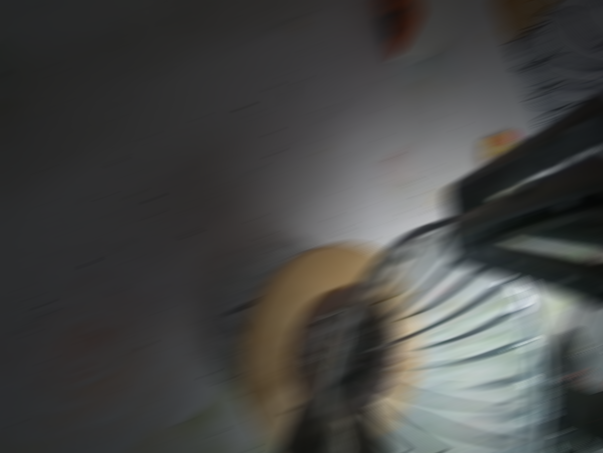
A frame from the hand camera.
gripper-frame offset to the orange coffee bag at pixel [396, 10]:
right by 6.5 cm / up by 13.3 cm / forward by 29.9 cm
